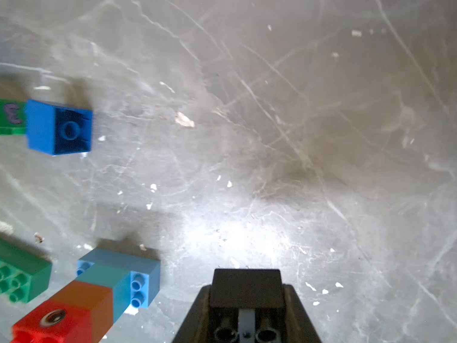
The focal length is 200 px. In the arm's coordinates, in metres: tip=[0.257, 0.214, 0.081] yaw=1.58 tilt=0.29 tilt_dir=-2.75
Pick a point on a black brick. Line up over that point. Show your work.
Black brick: pixel (246, 281)
Going straight down, the gripper lands at: (244, 297)
Gap right in the image ~ 0.002 m
Gap up in the image ~ 0.013 m
Image right, in the arm's axes = (cos(yaw), sin(yaw)) = (cos(1.58), sin(1.58)) = (-0.009, 1.000)
Image up, in the arm's axes = (-sin(yaw), cos(yaw)) = (-1.000, -0.009)
Move = gap right * image right + gap up * image up = 0.002 * (-0.009, 1.000) + 0.013 * (-1.000, -0.009) = (-0.013, 0.002) m
Goal = tip + move = (0.257, 0.214) + (-0.013, 0.002) = (0.244, 0.216) m
Length of the move = sqrt((-0.013)**2 + 0.002**2) = 0.013 m
Lined up to begin with (within 0.02 m)? 0.013 < 0.02, so yes
